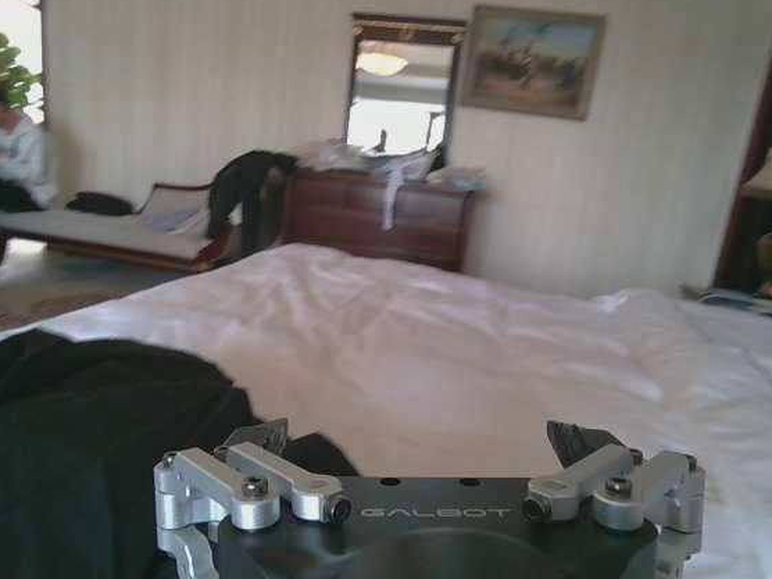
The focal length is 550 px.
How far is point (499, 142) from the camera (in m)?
3.581
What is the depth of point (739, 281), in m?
3.327
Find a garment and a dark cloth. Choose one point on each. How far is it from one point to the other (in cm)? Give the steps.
Garment: pixel (22, 163), depth ≈ 355.5 cm
Dark cloth: pixel (238, 183), depth ≈ 308.4 cm
Gap across the image ≈ 158.0 cm
Depth gap = 355.5 − 308.4 = 47.1 cm
Total distance = √(gap across the image² + depth gap²) = √(158.0² + 47.1²) = 164.9 cm
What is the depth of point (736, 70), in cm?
322.9
